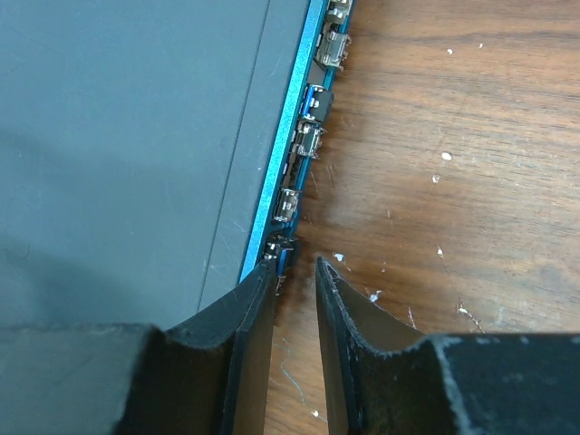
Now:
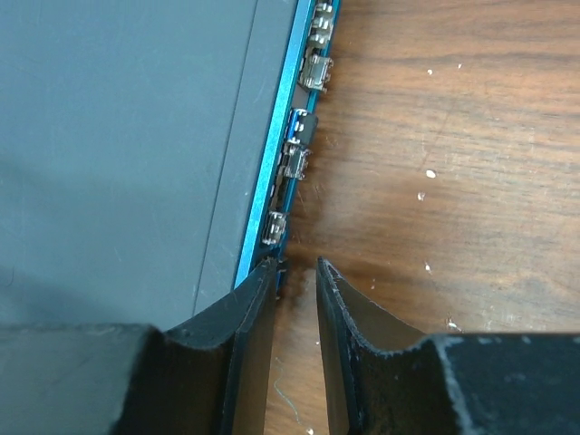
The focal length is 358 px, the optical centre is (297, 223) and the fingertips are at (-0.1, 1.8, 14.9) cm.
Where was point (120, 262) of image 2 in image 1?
[132, 236]
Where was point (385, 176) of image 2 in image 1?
[400, 157]
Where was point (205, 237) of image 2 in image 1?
[217, 212]
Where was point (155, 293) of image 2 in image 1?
[166, 267]
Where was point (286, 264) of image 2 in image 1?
[296, 244]
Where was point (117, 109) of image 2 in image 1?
[133, 83]
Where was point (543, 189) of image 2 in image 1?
[563, 174]
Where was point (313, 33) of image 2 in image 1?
[331, 7]
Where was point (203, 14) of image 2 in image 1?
out of view
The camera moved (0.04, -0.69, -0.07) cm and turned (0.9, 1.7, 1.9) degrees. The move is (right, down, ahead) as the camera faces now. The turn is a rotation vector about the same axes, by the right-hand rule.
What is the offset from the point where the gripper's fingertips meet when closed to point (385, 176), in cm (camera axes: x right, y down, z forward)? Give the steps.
Same point in image 1: (400, 157)
Lens distortion: small
Corrected for the turn = (400, 157) rotated by (-0.9, -1.7, -1.9) degrees = (386, 160)
Shift in y = 160 − 176 = -16 px
Pixels from centre = 160 − 223 = -63 px
Depth = (focal length × move down − pixels from centre × move ahead) / shift = (358 × (-0.69) − (-63) × (-0.07)) / (-16) = (-247.02 − 4.41) / (-16) = -251.43 / (-16) = 15.7 cm
Right of the camera = (x − centre x) × depth / focal length = (385 − 297) × 15.7 / 358 = 3.9 cm
Down from the camera = (y − centre y) × depth / focal length = (176 − 223) × 15.7 / 358 = -2.1 cm
From the fingertips = (right, down, depth) − fingertips = (3.9, -2.1, 15.7) − (-0.1, 1.8, 14.9) = (4.0, -3.9, 0.8) cm
Between the fingers? no
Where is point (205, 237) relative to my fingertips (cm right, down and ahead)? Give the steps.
Same point in image 1: (217, 212)
Lens distortion: small
Corrected for the turn = (217, 212) rotated by (-0.9, -1.7, -1.9) degrees = (206, 220)
Shift in y = 220 − 237 = -17 px
Pixels from centre = 220 − 223 = -3 px
Depth = (focal length × move down − pixels from centre × move ahead) / shift = (358 × (-0.69) − (-3) × (-0.07)) / (-17) = (-247.02 − 0.21) / (-17) = -247.23 / (-17) = 14.5 cm
Right of the camera = (x − centre x) × depth / focal length = (205 − 297) × 14.5 / 358 = -3.7 cm
Down from the camera = (y − centre y) × depth / focal length = (237 − 223) × 14.5 / 358 = 0.6 cm
From the fingertips = (right, down, depth) − fingertips = (-3.7, 0.6, 14.5) − (-0.1, 1.8, 14.9) = (-3.6, -1.2, -0.4) cm
Between the fingers? maybe
